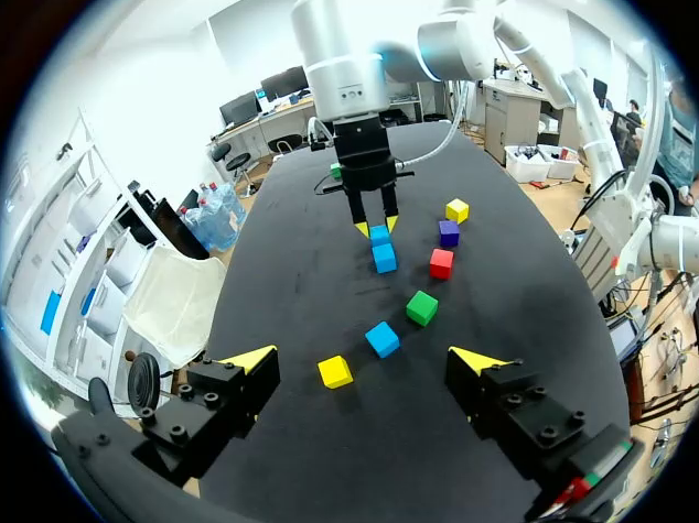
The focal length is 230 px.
farther from viewpoint the point at (459,151) vs the point at (189,224):
The point at (189,224).
dist the point at (419,241) to the point at (459,151):
37.5cm.
the point at (344,413) depth (from camera):
24.0cm.
camera range to the point at (380,76):
21.3cm.
the point at (248,86) camera distance:
233.5cm.
the point at (419,241) camera depth:
38.2cm.
the point at (276,80) camera range:
215.5cm.
